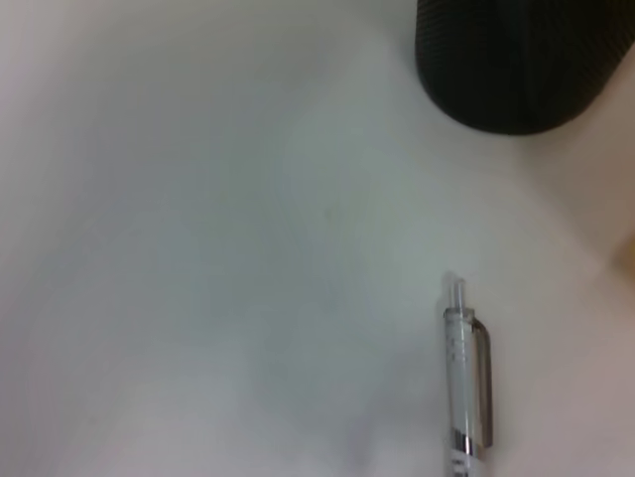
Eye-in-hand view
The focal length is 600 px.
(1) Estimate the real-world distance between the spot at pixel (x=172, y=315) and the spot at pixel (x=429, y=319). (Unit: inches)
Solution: They're about 4.1 inches apart.
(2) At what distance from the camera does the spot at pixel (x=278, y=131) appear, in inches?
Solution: Around 10.2 inches.
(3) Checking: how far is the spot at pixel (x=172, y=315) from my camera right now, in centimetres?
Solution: About 24.5 centimetres from the camera.
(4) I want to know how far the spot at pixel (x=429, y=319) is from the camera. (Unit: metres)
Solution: About 0.233 metres.
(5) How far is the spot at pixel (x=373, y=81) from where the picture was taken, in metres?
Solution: The camera is 0.259 metres from the spot at pixel (x=373, y=81).
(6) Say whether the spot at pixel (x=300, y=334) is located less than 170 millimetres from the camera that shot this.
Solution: No
